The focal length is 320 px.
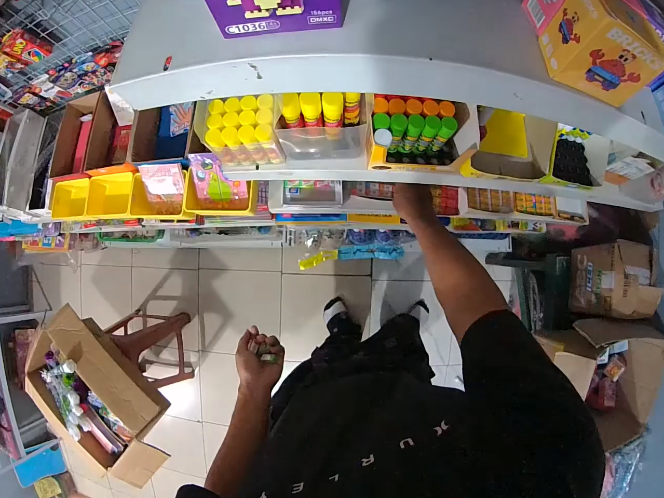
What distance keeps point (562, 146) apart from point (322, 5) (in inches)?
18.51

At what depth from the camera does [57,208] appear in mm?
670

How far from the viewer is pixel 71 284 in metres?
1.420

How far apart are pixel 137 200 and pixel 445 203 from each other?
74.6 centimetres

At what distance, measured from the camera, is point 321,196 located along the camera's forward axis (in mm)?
687

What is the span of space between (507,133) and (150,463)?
1200 millimetres

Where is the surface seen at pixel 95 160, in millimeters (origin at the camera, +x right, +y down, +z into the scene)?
(-661, -257, 697)

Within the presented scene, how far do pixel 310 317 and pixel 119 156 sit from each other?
100.8 centimetres

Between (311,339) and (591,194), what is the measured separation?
1.174 m

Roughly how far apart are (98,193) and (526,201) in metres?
1.149

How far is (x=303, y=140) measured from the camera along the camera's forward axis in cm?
40.3

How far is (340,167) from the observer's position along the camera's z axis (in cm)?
42.4

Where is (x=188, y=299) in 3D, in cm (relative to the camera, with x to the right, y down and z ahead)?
(-67.4, 24.2, 138.9)

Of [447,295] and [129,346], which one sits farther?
[129,346]

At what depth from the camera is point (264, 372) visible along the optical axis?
0.540 metres

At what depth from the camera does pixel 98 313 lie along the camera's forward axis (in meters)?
1.403

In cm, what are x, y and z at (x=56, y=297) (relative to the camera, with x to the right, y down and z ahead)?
(-170.3, 31.0, 143.3)

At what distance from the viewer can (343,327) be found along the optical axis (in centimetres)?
135.3

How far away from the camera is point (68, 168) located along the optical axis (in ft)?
2.192
